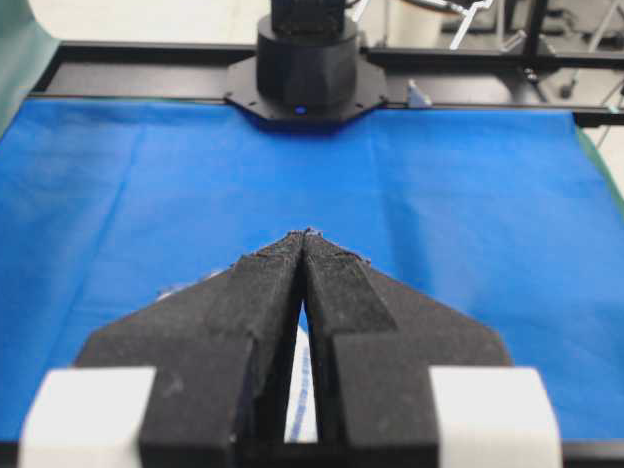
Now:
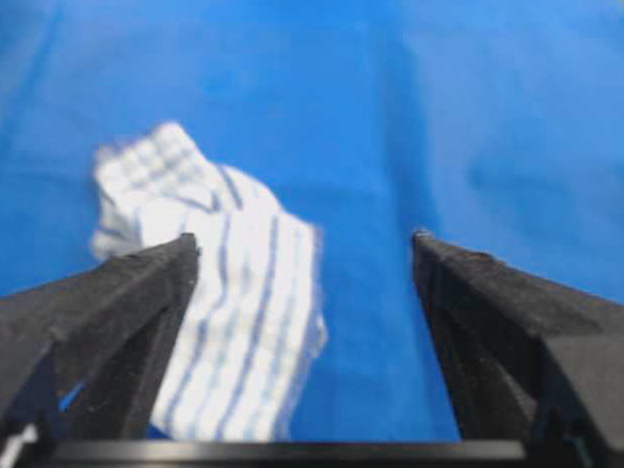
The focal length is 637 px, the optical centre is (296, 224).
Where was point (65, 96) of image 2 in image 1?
[128, 250]
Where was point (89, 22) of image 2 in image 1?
[148, 190]
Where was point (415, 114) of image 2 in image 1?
[422, 262]
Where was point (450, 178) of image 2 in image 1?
hidden
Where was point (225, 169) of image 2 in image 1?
hidden
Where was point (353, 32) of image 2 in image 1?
[367, 196]
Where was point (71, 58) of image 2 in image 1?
[133, 219]
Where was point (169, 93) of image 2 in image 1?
[214, 247]
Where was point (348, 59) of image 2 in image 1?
[364, 218]
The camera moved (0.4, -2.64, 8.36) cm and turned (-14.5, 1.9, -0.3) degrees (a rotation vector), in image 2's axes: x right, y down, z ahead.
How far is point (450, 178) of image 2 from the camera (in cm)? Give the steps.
Match in image 1: hidden, so can't triangulate
Depth by eye ≈ 46.7 cm
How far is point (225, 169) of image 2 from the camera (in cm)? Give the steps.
Match in image 1: hidden, so can't triangulate
Depth by eye ≈ 45.6 cm
